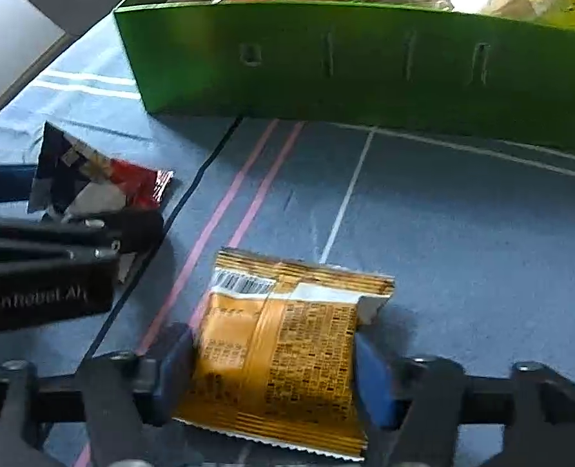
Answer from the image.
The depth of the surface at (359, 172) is 219 millimetres.
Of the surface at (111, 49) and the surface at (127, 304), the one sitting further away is the surface at (111, 49).
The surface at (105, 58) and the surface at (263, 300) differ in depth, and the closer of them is the surface at (263, 300).
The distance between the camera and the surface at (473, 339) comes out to 162 millimetres.
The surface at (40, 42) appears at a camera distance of 1232 millimetres.
